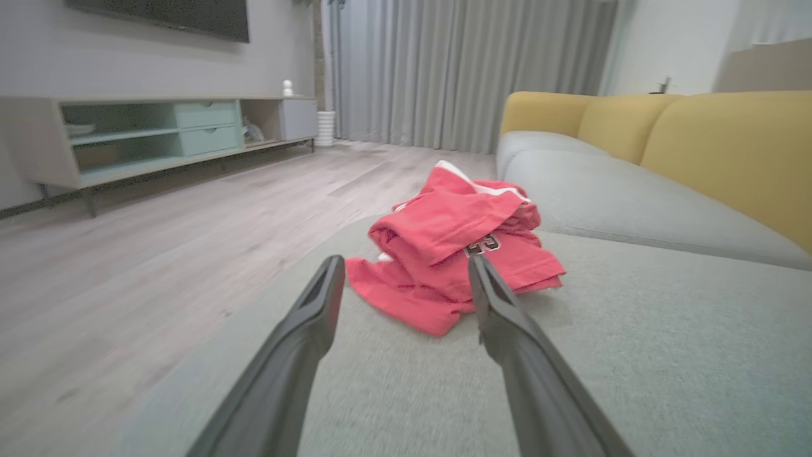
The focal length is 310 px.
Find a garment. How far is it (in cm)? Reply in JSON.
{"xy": [469, 218], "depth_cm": 27.9}
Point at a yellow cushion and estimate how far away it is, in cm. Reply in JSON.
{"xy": [618, 119], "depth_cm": 176.3}
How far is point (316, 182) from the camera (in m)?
2.050
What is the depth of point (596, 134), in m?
2.071
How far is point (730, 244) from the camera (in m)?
0.595
